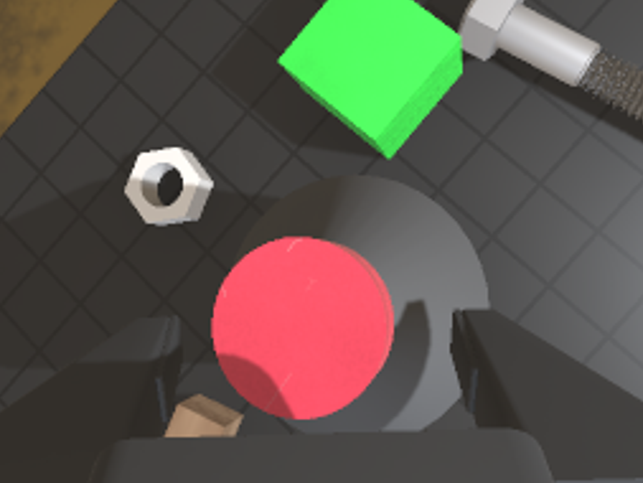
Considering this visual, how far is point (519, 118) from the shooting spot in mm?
302

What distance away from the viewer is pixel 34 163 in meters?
0.35

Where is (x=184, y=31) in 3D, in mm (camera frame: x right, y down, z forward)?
(-67, -103, 335)

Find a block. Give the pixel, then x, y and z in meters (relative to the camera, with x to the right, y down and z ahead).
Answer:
(374, 59), at (0.020, -0.070, 0.264)

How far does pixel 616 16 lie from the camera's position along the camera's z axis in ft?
0.97

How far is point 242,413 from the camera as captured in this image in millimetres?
323

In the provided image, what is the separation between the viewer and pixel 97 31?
1.130ft

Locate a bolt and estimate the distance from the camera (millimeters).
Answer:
[580, 62], 274 millimeters

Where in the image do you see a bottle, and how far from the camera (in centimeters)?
(334,311), 11.8 centimeters

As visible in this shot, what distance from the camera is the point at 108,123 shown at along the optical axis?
0.34 meters

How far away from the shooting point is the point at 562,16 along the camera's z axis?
299 mm

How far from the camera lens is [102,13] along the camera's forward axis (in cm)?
34.6

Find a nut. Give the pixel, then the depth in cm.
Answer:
[153,174], 32.6 cm
